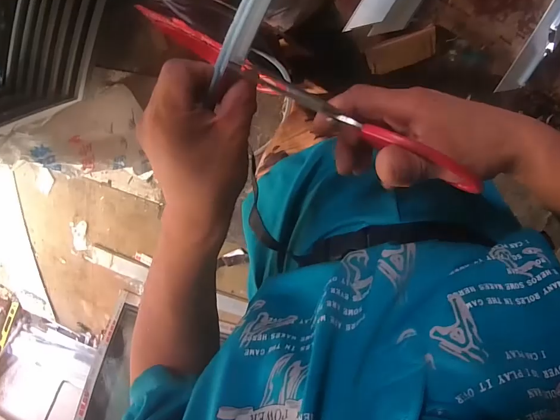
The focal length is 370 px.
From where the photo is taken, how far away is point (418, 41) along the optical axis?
0.974 m

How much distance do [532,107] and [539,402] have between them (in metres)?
1.479

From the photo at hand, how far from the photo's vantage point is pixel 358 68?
4.554 feet

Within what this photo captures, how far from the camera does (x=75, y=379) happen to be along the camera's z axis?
1937 millimetres

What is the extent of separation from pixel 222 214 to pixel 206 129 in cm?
6.5

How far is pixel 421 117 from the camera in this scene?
0.738ft

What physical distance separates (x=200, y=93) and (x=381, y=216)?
0.182 m

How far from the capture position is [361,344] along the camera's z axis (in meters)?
0.207

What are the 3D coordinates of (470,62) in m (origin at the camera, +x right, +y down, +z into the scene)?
(0.670, -0.522, 1.094)

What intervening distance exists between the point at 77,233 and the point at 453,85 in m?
1.786

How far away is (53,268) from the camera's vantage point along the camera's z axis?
1.764 m

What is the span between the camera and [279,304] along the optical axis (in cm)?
29.1

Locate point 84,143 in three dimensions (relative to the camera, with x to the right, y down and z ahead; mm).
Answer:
(-616, -201, 1013)

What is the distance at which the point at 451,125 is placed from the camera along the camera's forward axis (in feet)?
0.707

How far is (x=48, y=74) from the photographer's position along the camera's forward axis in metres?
1.170

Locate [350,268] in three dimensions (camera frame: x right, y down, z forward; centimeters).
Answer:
(5.2, 4.4, 26.6)
